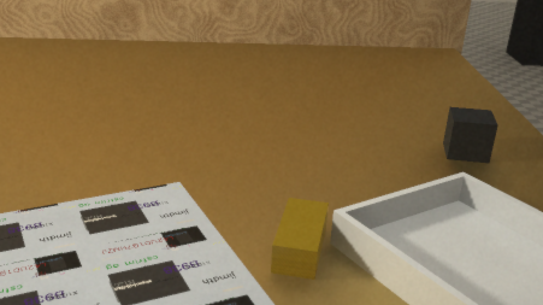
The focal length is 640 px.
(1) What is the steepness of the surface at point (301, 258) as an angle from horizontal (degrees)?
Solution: 90
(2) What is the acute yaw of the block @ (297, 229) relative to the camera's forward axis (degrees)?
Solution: 9
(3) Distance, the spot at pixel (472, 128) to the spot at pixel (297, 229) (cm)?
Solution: 25.3
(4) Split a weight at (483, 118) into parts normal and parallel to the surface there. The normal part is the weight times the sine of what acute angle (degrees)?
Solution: 89
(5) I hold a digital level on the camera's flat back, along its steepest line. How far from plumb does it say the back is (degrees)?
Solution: 25
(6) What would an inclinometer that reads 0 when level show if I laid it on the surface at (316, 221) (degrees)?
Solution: 1
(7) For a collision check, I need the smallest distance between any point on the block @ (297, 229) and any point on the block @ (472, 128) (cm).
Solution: 19.3
